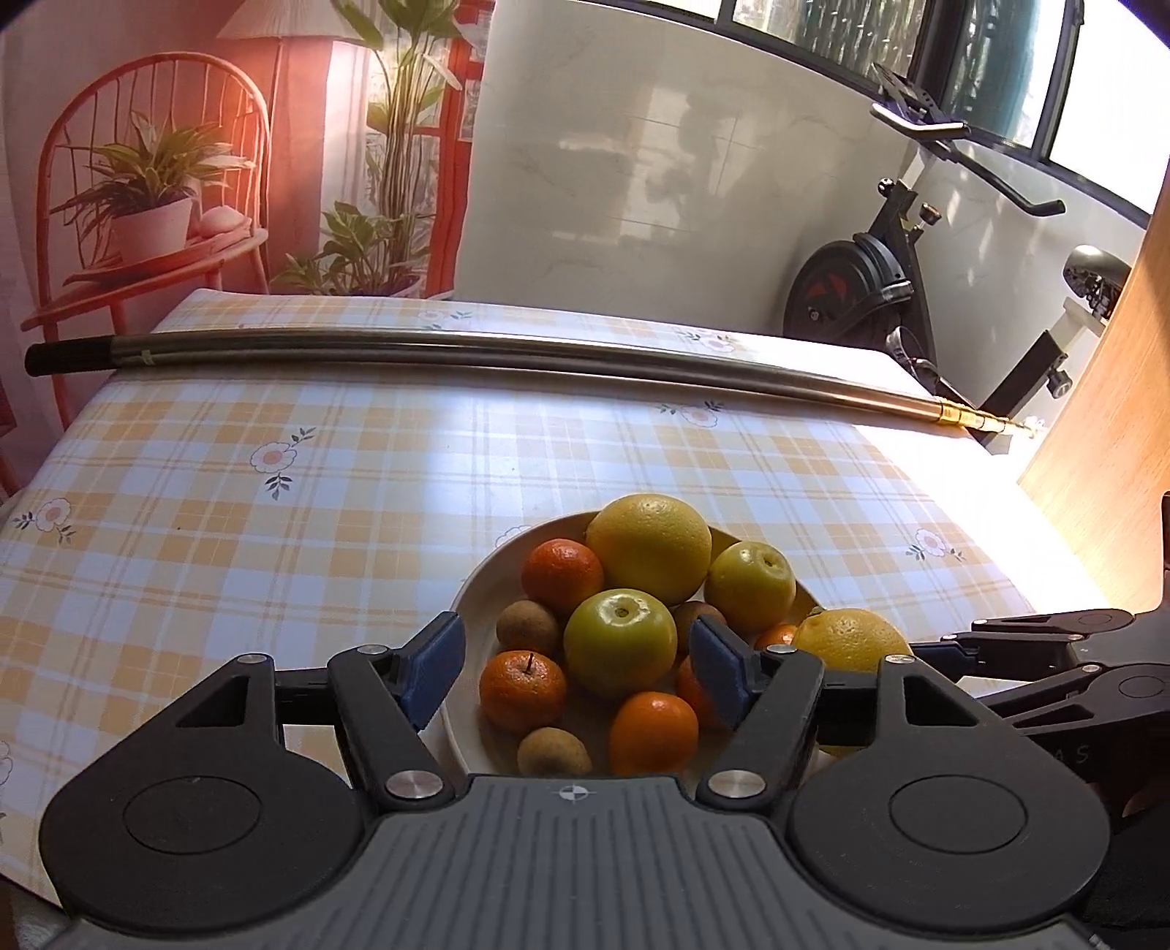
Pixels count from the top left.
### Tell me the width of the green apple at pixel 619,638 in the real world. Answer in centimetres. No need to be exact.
5 cm.

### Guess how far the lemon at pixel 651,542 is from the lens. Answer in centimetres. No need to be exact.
25 cm.

